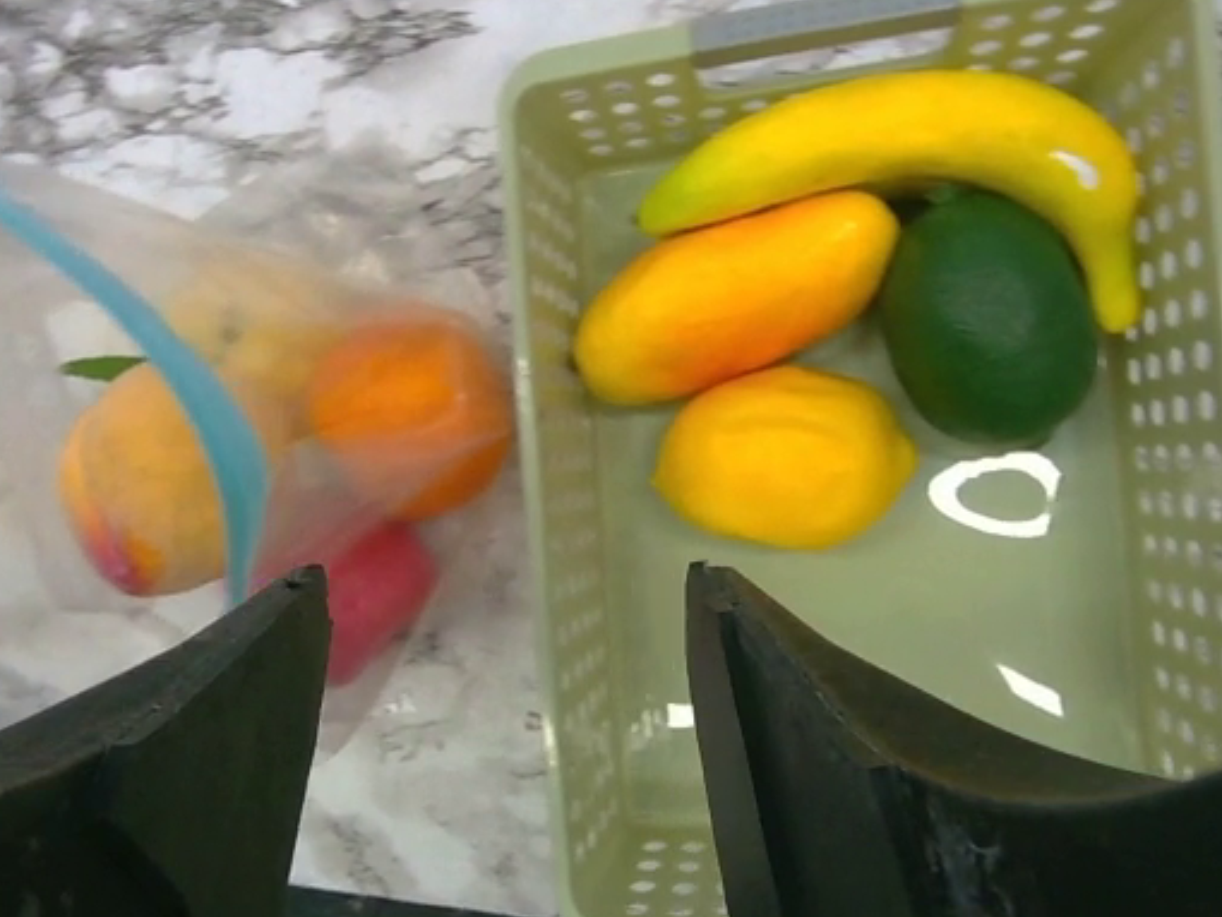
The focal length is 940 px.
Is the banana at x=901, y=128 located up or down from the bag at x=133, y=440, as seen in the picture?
Up.
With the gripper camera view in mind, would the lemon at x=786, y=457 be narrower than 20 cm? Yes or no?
Yes.
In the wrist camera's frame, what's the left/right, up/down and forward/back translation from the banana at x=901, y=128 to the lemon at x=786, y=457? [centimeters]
3.2 cm left / 10.2 cm down / 1.6 cm forward.
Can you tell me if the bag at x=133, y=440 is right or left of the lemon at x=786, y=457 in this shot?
Left.
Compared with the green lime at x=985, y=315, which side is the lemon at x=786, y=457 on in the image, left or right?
Left.
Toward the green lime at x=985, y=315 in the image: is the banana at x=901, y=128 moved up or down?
Down.
